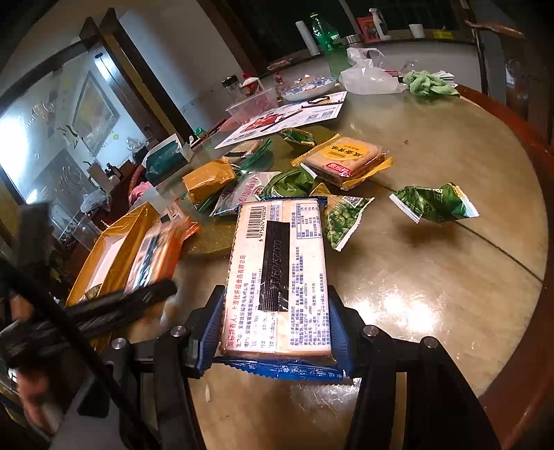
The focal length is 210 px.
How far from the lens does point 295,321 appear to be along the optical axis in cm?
9.4

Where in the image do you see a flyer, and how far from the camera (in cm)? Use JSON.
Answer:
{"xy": [287, 118], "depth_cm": 43.3}

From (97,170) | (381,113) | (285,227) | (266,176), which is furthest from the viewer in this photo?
(97,170)

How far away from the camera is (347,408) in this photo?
0.098 m

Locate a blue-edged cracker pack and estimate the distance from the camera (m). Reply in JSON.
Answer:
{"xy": [277, 277], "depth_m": 0.110}

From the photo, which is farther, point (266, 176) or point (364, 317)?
point (266, 176)

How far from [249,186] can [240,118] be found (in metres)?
0.440

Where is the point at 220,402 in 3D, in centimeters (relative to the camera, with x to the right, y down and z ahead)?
(-4.5, 13.9, 13.3)

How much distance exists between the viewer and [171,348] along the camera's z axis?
64 mm

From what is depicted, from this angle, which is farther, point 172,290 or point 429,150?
point 429,150

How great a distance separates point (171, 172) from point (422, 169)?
1.911 ft

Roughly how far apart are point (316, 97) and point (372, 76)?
0.605 feet

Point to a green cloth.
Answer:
(429, 83)

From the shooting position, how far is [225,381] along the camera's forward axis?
0.475 feet

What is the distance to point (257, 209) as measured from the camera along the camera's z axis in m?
0.140

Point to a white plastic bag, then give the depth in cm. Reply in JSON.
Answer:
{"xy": [371, 76], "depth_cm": 30.9}

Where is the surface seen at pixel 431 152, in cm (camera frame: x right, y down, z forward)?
(20.2, -10.6, 20.6)

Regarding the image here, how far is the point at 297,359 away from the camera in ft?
0.278

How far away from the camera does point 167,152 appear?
1.668 feet

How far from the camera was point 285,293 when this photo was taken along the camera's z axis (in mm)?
104

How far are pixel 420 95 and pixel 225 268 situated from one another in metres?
0.477
